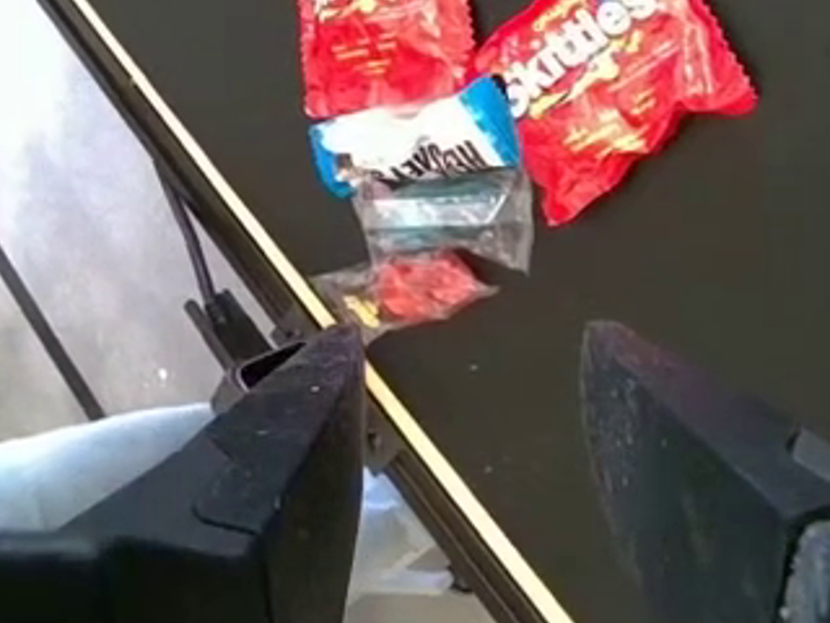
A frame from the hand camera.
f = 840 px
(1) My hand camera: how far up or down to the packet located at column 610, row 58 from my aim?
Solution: up 0.4 in
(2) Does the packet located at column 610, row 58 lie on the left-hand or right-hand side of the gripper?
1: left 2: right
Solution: 2
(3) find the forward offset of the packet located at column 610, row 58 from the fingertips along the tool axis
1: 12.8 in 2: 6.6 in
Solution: 2
